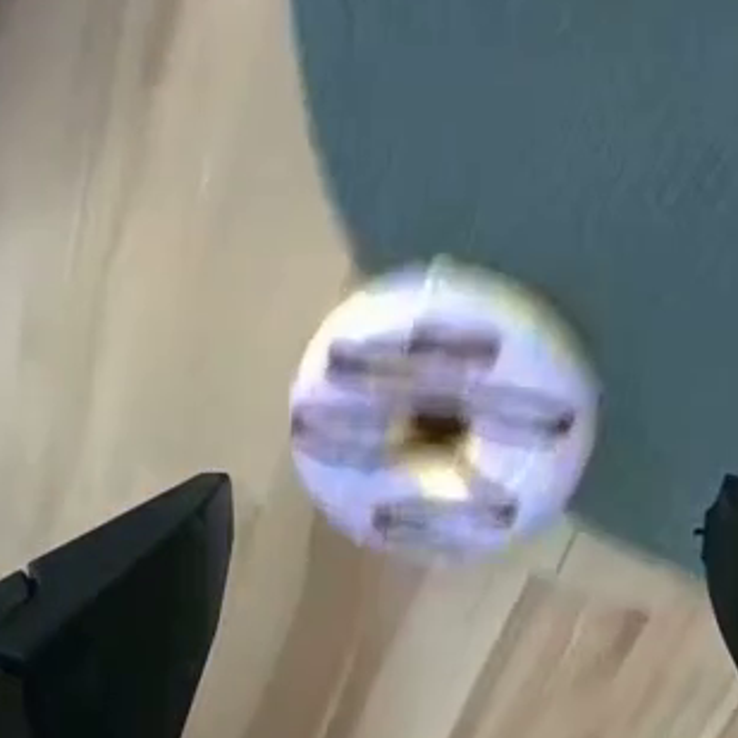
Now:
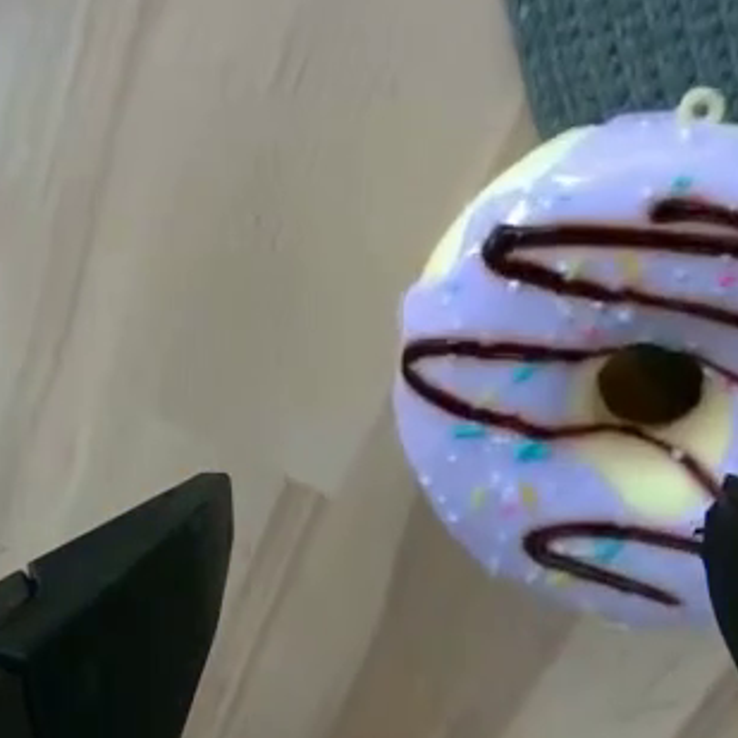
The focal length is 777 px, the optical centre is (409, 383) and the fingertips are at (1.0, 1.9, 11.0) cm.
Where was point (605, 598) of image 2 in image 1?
[424, 555]
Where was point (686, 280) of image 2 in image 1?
[440, 365]
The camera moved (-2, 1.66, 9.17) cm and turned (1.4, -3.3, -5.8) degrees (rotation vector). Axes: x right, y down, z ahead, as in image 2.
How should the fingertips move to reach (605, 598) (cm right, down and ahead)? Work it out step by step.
In image 1: (424, 555)
Lens distortion: small
With the camera's turn undone = (424, 555) rotated by (-1.4, 3.3, 5.8) degrees = (450, 578)
Shift in x = 450 - 605 = -155 px
Pixels from centre = 450 - 409 = 41 px
Depth = (focal length * move right - pixels from centre * move ahead) / shift = (777 * (-2) - 41 * 9.17) / (-155) = (-1554 - 375.97) / (-155) = -1929.97 / (-155) = 12.5 cm
Right of the camera = (x - centre x) * depth / focal length = (605 - 409) * 12.5 / 777 = 3.2 cm
Down from the camera = (y - centre y) * depth / focal length = (598 - 383) * 12.5 / 777 = 3.5 cm
From the fingertips = (right, down, depth) - fingertips = (3.2, 3.5, 12.5) - (1.0, 1.9, 11.0) = (2.2, 1.6, 1.5) cm
Between the fingers? no
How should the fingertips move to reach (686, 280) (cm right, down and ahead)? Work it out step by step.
In image 1: (440, 365)
Lens distortion: small
With the camera's turn undone = (440, 365) rotated by (-1.4, 3.3, 5.8) degrees = (486, 389)
Shift in x = 486 - 686 = -200 px
Pixels from centre = 486 - 409 = 77 px
Depth = (focal length * move right - pixels from centre * move ahead) / shift = (777 * (-2) - 77 * 9.17) / (-200) = (-1554 - 706.09) / (-200) = -2260.09 / (-200) = 11.3 cm
Right of the camera = (x - centre x) * depth / focal length = (686 - 409) * 11.3 / 777 = 4.0 cm
Down from the camera = (y - centre y) * depth / focal length = (280 - 383) * 11.3 / 777 = -1.5 cm
From the fingertips = (right, down, depth) - fingertips = (4.0, -1.5, 11.3) - (1.0, 1.9, 11.0) = (3.0, -3.4, 0.3) cm
Between the fingers? no
